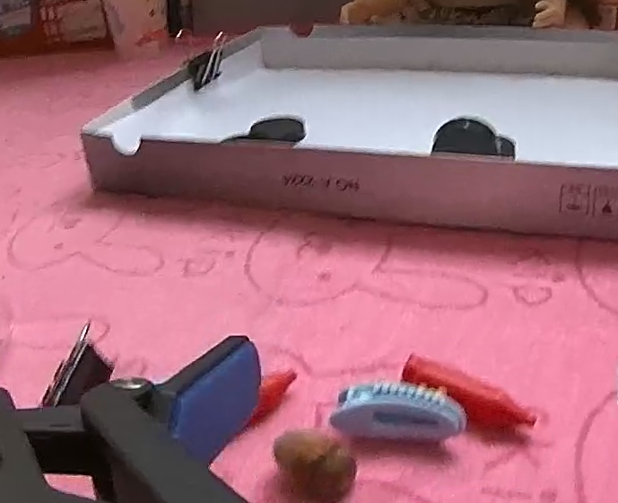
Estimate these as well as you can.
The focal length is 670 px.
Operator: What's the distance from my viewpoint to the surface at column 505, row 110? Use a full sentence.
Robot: The camera sees the surface at column 505, row 110 at a depth of 40.2 cm.
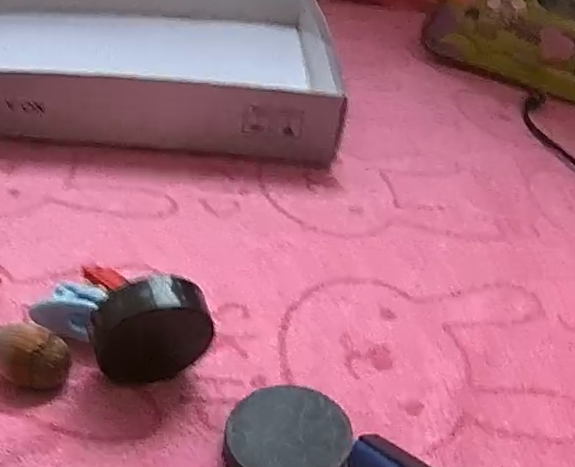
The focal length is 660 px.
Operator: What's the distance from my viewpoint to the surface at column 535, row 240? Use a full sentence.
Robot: The camera sees the surface at column 535, row 240 at a depth of 28.2 cm.
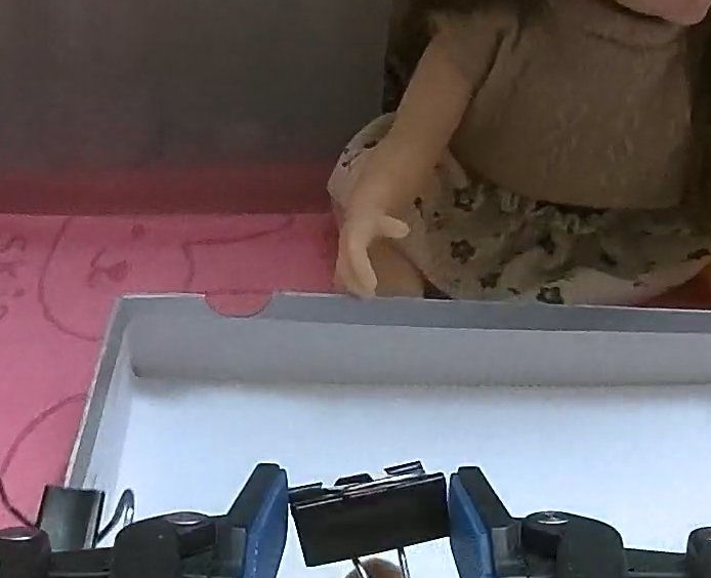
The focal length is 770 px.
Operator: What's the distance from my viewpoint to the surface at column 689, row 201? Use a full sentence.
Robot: The camera sees the surface at column 689, row 201 at a depth of 28.3 cm.
